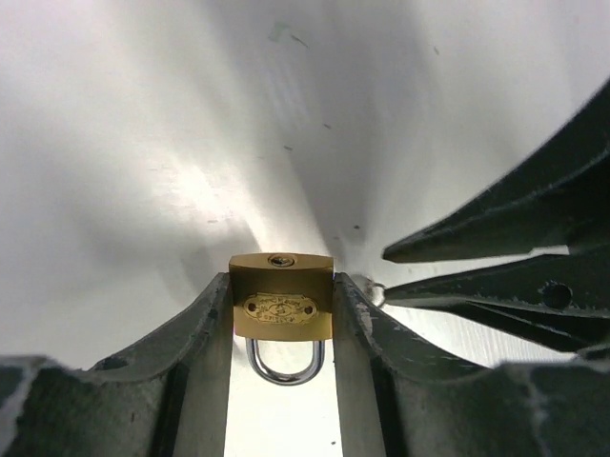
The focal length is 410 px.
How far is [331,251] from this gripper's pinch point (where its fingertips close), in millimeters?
50

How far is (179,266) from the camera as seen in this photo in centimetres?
15.6

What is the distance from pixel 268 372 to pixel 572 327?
0.117 metres

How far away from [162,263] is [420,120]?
0.481 ft

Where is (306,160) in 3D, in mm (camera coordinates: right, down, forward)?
(0, -30, 181)

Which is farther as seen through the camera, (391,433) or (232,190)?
(232,190)

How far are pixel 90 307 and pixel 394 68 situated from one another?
17.0 cm

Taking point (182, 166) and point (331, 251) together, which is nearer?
point (182, 166)

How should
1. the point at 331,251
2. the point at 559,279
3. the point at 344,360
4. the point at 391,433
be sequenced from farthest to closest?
the point at 331,251
the point at 559,279
the point at 344,360
the point at 391,433

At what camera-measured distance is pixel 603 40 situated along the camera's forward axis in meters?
0.308

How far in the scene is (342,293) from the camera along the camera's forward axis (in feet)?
0.402

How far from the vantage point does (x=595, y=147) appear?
0.387 ft

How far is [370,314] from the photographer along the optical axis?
4.15 inches

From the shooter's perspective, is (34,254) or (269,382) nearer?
(34,254)

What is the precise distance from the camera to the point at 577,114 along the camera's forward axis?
12.5 centimetres

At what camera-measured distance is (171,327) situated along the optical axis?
9.5 cm

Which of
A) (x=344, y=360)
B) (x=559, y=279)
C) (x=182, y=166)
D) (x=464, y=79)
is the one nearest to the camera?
(x=344, y=360)

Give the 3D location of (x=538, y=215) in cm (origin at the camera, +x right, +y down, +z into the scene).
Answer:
(8.2, -0.5, 14.9)

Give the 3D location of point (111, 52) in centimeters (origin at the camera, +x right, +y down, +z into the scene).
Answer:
(-6.5, -5.8, 13.4)

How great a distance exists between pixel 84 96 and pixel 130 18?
3.1 centimetres

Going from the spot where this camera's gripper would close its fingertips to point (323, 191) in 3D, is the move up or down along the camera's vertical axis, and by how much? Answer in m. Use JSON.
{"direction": "up", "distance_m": 0.036}

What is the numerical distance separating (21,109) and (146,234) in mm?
55

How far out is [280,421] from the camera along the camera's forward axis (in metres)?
0.191

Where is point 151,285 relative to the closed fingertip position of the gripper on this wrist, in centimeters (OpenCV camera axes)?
(-5.0, 0.2, 0.2)

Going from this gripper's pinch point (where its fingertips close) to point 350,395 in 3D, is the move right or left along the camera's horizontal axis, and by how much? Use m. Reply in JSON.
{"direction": "right", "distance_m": 0.018}

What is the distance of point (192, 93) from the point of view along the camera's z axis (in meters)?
0.150

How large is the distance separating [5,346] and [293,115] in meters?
0.133
